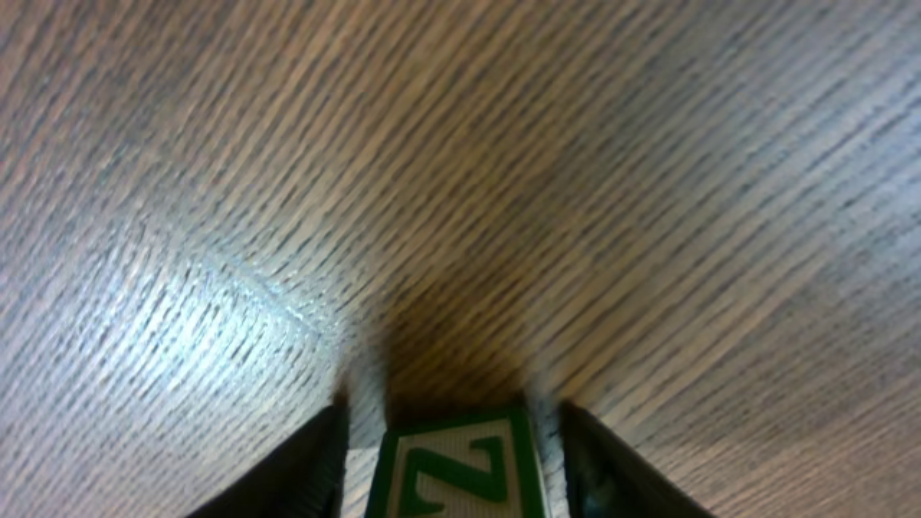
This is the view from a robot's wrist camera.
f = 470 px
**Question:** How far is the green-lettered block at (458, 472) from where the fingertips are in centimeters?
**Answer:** 1.5 cm

